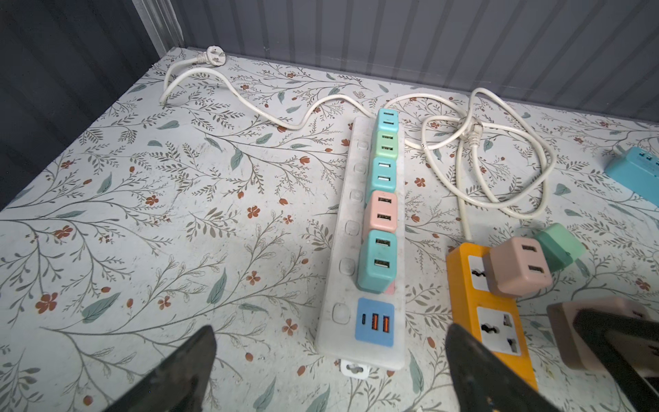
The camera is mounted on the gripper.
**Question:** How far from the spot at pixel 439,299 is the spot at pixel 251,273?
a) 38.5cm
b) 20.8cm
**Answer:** b)

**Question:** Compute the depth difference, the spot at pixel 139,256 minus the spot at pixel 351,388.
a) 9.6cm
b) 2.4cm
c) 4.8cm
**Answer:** c)

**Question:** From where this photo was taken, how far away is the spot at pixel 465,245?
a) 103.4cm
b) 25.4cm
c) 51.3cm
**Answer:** b)

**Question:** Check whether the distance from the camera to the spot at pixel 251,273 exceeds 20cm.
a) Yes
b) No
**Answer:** a)

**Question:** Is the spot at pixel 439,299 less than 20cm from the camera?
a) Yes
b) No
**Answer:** b)

